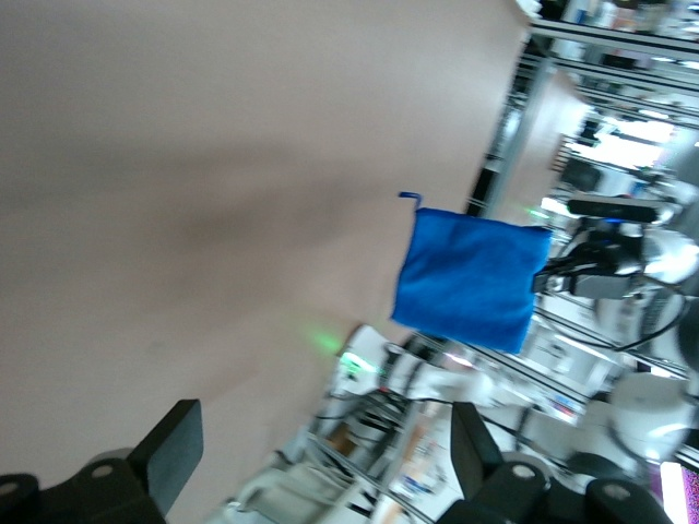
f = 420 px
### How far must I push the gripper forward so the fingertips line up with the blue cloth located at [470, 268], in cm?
That'd be 38.1 centimetres.

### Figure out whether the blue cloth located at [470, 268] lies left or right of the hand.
My answer: right.

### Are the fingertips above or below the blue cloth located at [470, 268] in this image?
The fingertips appear below the blue cloth located at [470, 268] in the image.

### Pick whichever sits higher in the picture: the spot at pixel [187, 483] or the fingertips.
In the picture, the fingertips appear higher than the spot at pixel [187, 483].

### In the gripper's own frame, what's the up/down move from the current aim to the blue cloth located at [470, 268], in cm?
Move 2.7 centimetres up.

